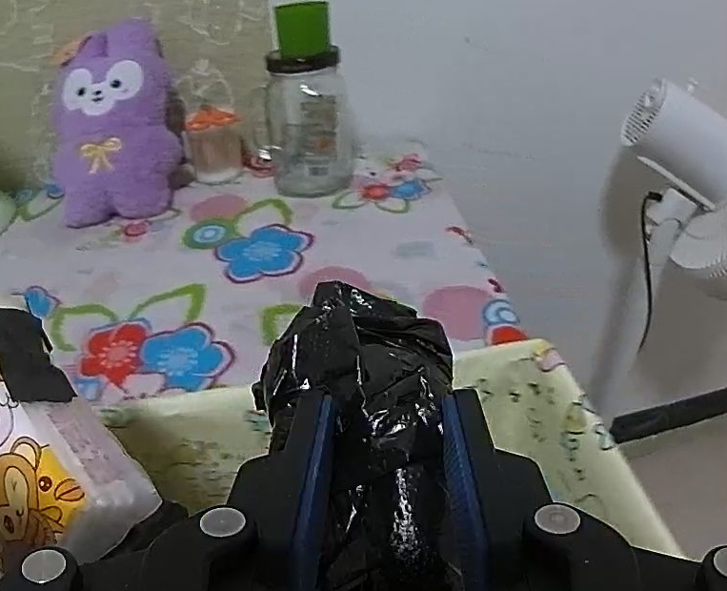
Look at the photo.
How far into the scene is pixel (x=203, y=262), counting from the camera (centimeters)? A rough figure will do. 48
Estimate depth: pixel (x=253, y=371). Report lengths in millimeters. 370
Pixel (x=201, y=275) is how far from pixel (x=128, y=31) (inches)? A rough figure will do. 12
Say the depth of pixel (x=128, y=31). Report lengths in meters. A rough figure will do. 0.56
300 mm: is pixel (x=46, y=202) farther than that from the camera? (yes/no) Yes.
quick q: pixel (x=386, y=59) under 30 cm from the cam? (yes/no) No.
